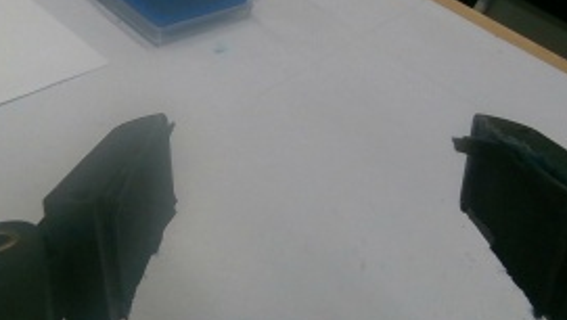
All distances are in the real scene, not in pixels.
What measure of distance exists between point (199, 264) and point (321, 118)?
0.405 ft

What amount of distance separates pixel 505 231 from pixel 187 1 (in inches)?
10.31

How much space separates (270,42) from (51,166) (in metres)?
0.173

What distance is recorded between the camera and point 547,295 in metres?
0.076

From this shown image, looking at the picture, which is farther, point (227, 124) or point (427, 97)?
point (427, 97)

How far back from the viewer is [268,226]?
0.206 metres

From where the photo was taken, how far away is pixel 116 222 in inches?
2.71

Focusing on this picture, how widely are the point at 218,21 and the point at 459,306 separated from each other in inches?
8.90

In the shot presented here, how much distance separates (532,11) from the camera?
1549 millimetres

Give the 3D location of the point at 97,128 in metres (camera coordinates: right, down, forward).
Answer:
(-0.090, -0.015, 0.218)

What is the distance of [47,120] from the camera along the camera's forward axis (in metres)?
0.212

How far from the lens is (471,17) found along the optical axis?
0.513 metres

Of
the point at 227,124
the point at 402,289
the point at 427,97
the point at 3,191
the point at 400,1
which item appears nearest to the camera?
the point at 3,191

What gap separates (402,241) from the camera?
222mm

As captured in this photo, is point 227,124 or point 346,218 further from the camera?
point 227,124

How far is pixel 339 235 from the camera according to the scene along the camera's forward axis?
0.702ft

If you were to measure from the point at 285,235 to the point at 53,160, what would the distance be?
0.107m

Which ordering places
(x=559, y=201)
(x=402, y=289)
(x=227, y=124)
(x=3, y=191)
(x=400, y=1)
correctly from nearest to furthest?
(x=559, y=201), (x=3, y=191), (x=402, y=289), (x=227, y=124), (x=400, y=1)

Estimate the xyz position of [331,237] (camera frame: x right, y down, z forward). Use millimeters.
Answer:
(22, 35, 212)

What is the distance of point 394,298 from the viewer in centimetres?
19.8

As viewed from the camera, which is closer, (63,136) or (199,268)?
(199,268)

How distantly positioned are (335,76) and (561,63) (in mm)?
314

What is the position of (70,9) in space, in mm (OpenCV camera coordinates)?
(-133, -94, 277)
